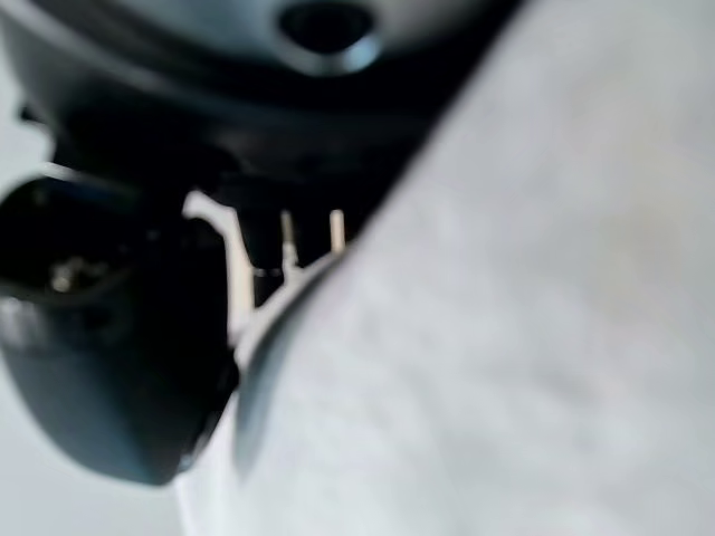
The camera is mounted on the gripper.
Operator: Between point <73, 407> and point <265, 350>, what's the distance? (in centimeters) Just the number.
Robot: 3.9
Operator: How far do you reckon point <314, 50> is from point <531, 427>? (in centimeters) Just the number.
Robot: 5.5
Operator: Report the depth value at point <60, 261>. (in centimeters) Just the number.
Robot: 6.1
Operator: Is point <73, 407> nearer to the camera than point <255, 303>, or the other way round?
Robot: point <73, 407>
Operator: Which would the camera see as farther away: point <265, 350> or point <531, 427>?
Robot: point <265, 350>
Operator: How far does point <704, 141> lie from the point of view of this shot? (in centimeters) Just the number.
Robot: 3.7
